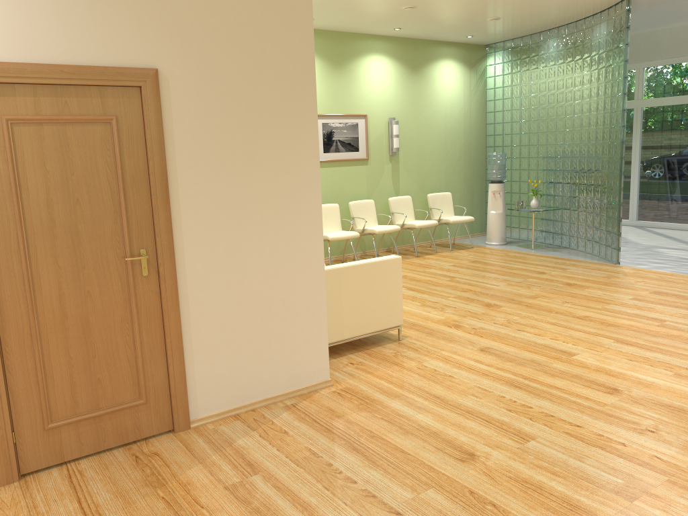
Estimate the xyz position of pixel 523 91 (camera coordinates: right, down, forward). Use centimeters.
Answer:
(297, -274, 983)

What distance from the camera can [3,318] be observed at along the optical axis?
3.01 m

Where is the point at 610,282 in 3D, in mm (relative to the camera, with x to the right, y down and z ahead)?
(3108, 286, 6952)

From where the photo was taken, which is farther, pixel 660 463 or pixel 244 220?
pixel 244 220

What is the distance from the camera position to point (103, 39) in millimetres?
3108

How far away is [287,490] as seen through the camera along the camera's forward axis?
9.65 feet

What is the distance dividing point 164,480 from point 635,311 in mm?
4637

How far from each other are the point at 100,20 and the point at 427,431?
2.88 meters

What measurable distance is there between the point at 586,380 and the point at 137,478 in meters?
2.96

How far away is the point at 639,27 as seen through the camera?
10.1 metres

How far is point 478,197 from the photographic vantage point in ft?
35.3

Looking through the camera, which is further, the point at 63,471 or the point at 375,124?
the point at 375,124

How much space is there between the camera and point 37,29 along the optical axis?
2.93 m

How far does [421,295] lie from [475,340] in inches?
65.1

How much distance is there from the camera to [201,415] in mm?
3691

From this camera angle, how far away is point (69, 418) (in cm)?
325

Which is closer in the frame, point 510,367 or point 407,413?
point 407,413

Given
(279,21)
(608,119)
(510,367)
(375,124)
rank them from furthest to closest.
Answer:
(375,124) > (608,119) > (510,367) > (279,21)

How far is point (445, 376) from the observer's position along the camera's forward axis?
4.31 meters

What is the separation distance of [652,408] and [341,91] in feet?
21.2

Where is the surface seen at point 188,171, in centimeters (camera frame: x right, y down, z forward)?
(-90, -50, 345)

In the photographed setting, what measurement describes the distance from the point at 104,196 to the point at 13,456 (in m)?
1.43

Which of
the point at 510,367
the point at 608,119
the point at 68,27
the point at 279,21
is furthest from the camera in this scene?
the point at 608,119
